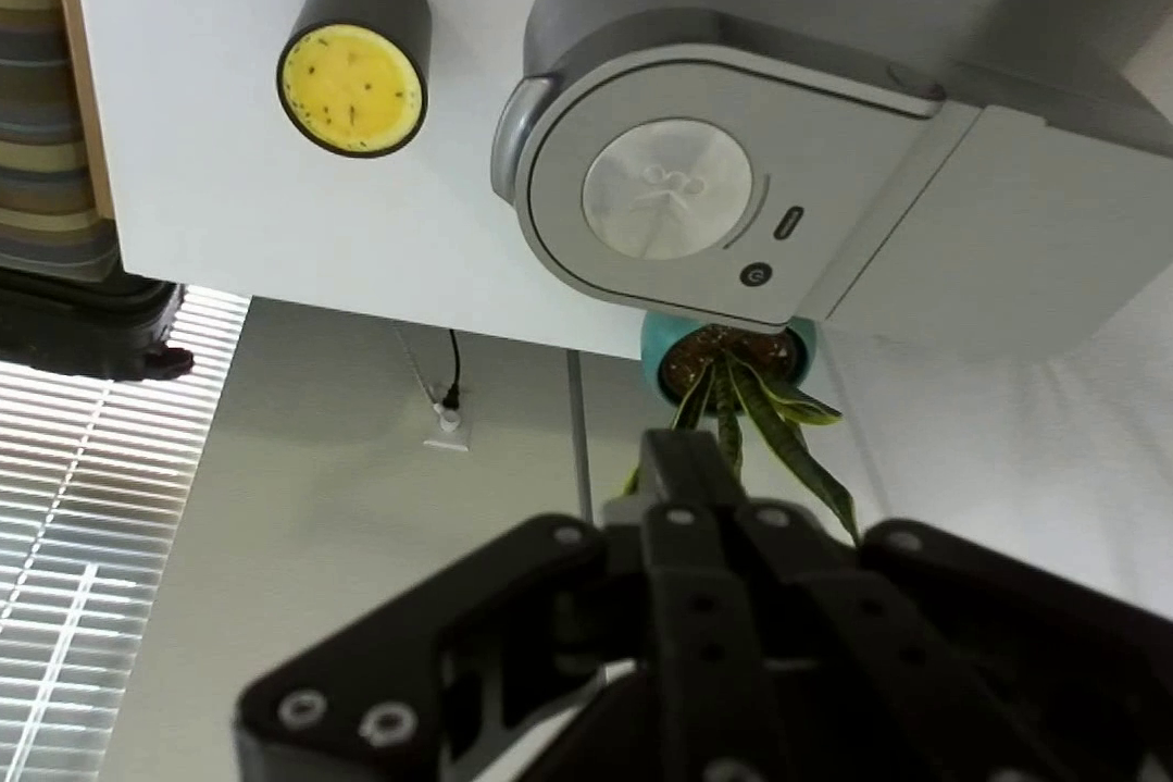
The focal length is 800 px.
Check whether the chamber lid measures more than 14 centimeters from side to side.

no

The chamber lid — depth? Reply in plain English.

About 29.2 centimeters.

